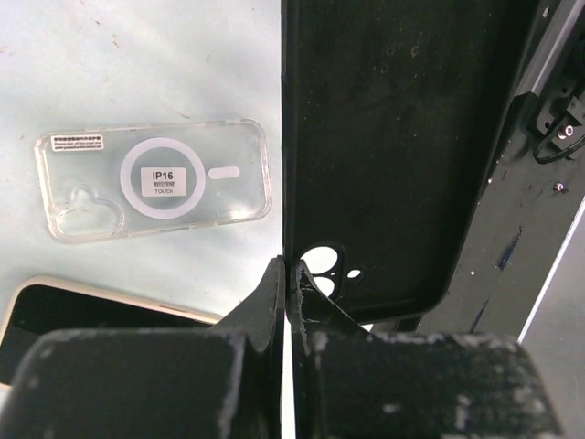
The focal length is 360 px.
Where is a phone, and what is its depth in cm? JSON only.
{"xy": [47, 304], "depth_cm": 23.2}
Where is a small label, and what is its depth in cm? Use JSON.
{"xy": [159, 182], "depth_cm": 24.9}
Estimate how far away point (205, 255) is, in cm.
27.0
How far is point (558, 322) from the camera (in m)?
0.385
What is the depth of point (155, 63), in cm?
24.9
